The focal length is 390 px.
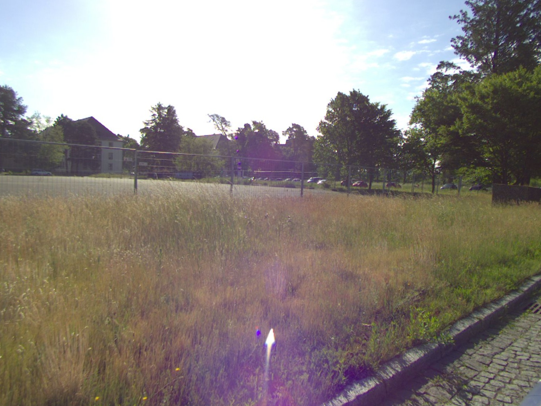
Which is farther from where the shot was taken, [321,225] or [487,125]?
[487,125]

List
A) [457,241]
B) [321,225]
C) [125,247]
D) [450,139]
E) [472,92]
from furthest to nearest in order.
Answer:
1. [472,92]
2. [450,139]
3. [321,225]
4. [457,241]
5. [125,247]

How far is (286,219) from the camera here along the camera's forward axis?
8.01 meters

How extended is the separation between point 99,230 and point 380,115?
42527 millimetres

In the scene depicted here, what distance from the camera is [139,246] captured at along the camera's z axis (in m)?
5.55

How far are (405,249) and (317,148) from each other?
44.3 meters

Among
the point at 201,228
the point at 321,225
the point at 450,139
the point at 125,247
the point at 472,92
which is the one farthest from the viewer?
the point at 472,92

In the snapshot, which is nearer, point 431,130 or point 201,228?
point 201,228

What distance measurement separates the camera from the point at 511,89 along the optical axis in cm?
3263

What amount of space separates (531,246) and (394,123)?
36447mm

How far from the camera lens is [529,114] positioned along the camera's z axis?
31899 mm

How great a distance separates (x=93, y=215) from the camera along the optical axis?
621 centimetres

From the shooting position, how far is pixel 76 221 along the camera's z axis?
565cm

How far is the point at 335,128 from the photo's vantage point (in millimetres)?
45787

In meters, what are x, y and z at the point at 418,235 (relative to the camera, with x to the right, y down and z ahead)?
(2.26, 0.47, 6.19)

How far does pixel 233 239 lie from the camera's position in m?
5.54

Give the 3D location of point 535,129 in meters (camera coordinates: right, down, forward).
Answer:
(24.22, -6.50, 37.51)

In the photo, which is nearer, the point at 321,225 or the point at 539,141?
the point at 321,225

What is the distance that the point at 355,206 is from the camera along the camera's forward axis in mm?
9927

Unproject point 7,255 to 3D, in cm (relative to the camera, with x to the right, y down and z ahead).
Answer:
(-296, 57, 418)

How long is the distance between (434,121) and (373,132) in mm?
7118

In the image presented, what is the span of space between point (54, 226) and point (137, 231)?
118cm

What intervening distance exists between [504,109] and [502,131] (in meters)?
3.19
